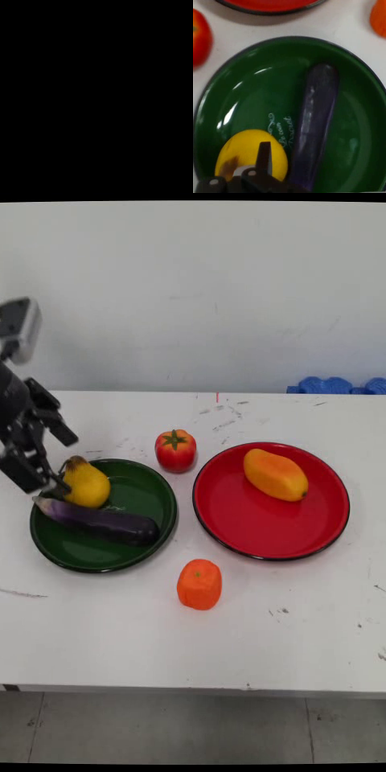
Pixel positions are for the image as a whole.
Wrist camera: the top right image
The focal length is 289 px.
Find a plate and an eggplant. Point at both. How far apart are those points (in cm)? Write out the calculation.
Plate: pixel (254, 95), depth: about 34.6 cm
Eggplant: pixel (315, 124), depth: about 31.3 cm
Difference across the image: about 7.8 cm
Depth difference = 34.6 - 31.3 = 3.3 cm
Distance = sqrt(difference across the image^2 + depth difference^2) = sqrt(7.8^2 + 3.3^2) = 8.5 cm
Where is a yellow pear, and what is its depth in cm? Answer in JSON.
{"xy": [247, 150], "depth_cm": 27.5}
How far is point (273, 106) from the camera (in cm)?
34.6
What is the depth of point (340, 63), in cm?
33.2
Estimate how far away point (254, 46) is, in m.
0.33
